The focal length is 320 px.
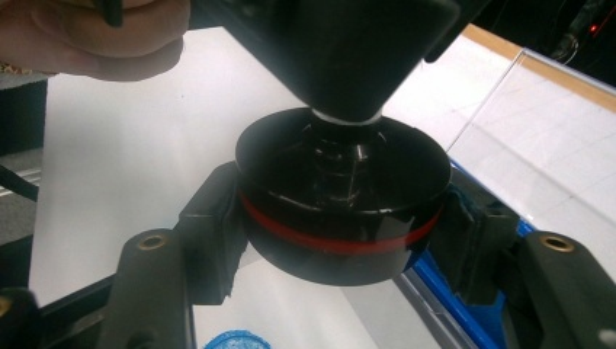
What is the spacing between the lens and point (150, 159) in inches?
9.51

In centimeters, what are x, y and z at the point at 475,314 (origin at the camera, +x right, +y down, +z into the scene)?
(8.3, 6.9, 15.4)

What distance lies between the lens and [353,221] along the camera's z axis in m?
0.068

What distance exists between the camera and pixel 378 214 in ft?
0.223

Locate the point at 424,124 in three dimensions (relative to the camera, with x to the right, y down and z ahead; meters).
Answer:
(0.107, -0.046, 0.288)

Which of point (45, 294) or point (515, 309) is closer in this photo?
point (515, 309)

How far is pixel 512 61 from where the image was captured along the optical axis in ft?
1.264

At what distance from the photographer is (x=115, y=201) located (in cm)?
21.3

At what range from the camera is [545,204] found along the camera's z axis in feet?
0.743

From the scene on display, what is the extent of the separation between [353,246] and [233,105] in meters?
0.251

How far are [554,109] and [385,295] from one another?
28.1 centimetres

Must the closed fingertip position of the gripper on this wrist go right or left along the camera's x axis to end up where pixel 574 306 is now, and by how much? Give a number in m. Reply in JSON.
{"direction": "right", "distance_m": 0.034}

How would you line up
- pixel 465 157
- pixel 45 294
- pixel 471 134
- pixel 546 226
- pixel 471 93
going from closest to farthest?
pixel 45 294
pixel 546 226
pixel 465 157
pixel 471 134
pixel 471 93

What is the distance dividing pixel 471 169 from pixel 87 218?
0.277 meters

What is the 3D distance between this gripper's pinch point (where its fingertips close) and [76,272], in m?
0.161

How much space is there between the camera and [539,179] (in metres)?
0.244

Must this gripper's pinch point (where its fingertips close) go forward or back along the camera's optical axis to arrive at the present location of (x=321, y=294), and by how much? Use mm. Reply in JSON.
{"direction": "forward", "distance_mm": 61}

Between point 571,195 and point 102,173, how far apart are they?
0.347m

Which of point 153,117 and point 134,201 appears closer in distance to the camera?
point 134,201

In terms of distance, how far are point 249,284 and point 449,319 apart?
105 mm

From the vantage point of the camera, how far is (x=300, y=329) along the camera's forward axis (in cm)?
16.0

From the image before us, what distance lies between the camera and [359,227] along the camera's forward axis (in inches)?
2.71

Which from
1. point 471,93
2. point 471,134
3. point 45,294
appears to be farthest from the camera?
point 471,93

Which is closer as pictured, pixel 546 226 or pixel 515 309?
pixel 515 309

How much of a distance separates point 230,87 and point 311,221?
0.276 meters

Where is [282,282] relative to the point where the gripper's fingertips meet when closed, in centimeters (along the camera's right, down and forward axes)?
(-2.3, 5.4, 6.5)

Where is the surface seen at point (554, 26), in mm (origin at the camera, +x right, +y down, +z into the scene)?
(1055, -631, 1341)
